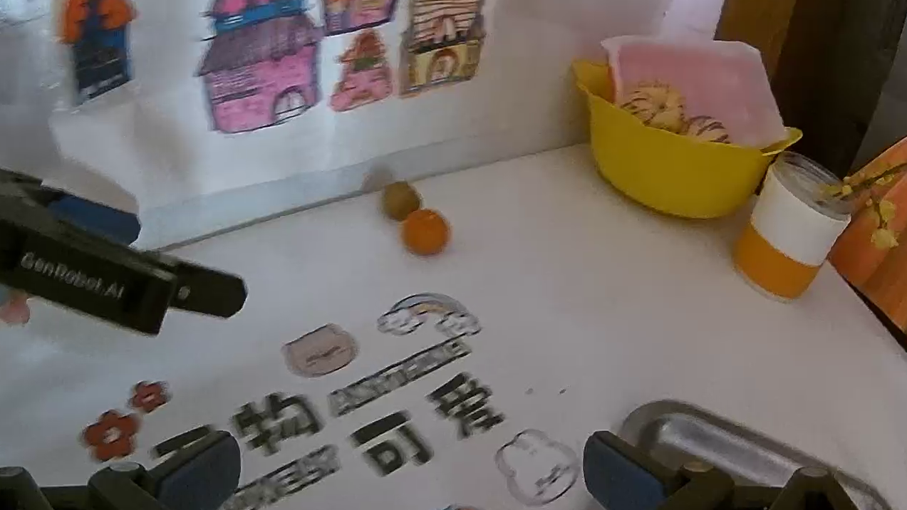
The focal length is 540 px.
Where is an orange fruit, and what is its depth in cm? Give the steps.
Location: (427, 233)
Endpoints: (402, 232), (450, 232)
Size in the image = 450 - 402 = 48 px
True size ≈ 3.3 cm
Depth = focal length * true size / size in the image = 540 * 3.3 / 48 = 37.1 cm
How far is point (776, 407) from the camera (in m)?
0.294
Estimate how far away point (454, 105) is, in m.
0.412
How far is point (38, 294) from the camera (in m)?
0.136
